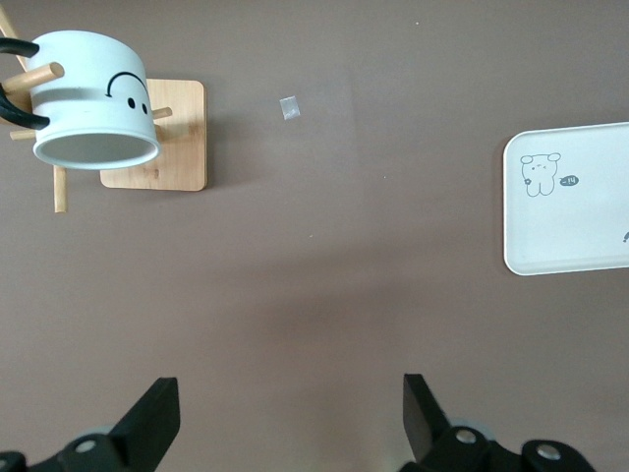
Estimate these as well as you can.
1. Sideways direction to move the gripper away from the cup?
right
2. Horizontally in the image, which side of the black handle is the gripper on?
right
